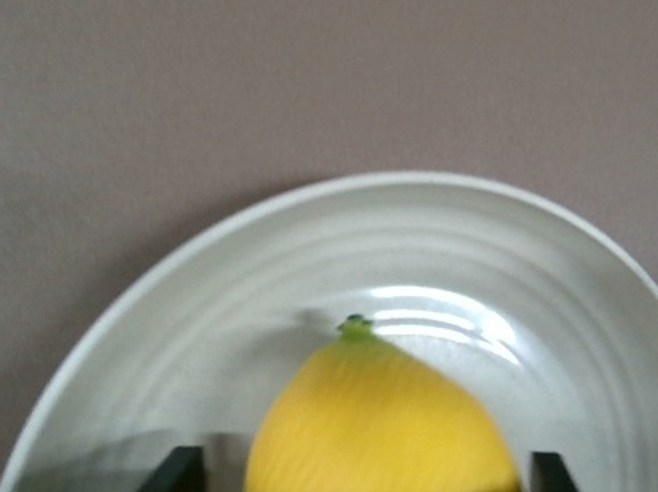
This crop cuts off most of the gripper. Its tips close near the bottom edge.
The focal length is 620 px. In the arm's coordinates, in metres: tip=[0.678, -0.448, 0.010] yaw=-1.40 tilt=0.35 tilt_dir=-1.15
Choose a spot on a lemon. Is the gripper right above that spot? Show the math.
Lemon: at (384, 486)
Going straight down, the gripper lands at: (367, 486)
Gap right in the picture ≈ -0.007 m (measured parallel to the ground, though from here the point appears right of the landing spot)
Gap up in the picture ≈ 0.014 m
Picture right, in the arm's axes = (cos(yaw), sin(yaw)) = (cos(-1.40), sin(-1.40)) = (0.170, -0.985)
Picture up, in the arm's axes = (-sin(yaw), cos(yaw)) = (0.985, 0.170)
Move = gap right × picture right + gap up × picture up = -0.007 × (0.170, -0.985) + 0.014 × (0.985, 0.170) = (0.013, 0.009) m
Target = tip + move = (0.678, -0.448) + (0.013, 0.009) = (0.691, -0.439) m
Distance to move = √(0.013² + 0.009²) = 0.016 m
Lined up (within 0.02 m)? 0.016 < 0.02, so yes
